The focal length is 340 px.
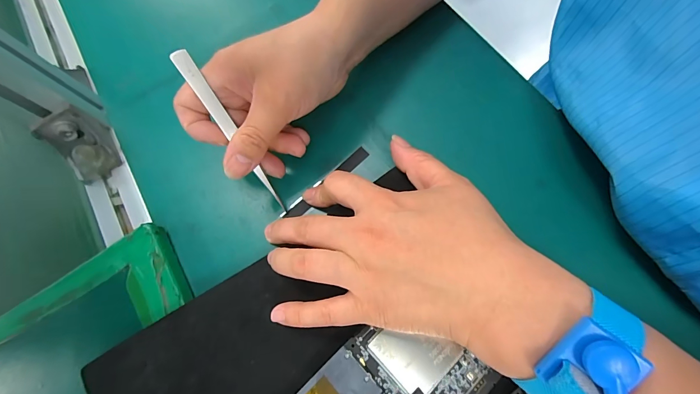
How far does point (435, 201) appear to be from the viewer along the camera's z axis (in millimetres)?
191

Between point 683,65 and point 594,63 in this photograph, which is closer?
point 683,65

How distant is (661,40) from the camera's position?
0.556ft

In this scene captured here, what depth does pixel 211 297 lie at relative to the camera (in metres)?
0.22

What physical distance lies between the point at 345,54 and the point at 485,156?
0.12 m

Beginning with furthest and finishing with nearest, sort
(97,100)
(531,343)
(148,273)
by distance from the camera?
1. (97,100)
2. (148,273)
3. (531,343)

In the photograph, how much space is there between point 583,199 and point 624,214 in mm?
41

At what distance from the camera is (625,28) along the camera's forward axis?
0.18 metres

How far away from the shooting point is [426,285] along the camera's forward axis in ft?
0.56

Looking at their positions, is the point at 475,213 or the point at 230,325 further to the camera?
the point at 230,325

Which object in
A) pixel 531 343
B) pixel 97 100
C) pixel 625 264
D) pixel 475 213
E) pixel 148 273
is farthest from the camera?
pixel 97 100

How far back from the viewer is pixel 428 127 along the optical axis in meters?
0.27

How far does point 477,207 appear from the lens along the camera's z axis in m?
0.19

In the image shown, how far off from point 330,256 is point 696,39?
20.5cm

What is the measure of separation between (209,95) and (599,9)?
23.4cm

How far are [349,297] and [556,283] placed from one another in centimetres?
10.1

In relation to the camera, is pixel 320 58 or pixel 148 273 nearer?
pixel 320 58

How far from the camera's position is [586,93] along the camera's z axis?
203 millimetres

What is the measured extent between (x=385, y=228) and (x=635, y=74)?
156mm

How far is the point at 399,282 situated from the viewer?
17.6 centimetres

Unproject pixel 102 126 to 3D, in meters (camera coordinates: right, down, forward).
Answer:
(-0.212, -0.061, 0.291)

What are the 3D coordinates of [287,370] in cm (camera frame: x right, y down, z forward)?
(-3.7, 10.4, 20.3)

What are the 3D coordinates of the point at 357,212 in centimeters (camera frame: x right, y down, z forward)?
(0.4, 0.9, 20.6)
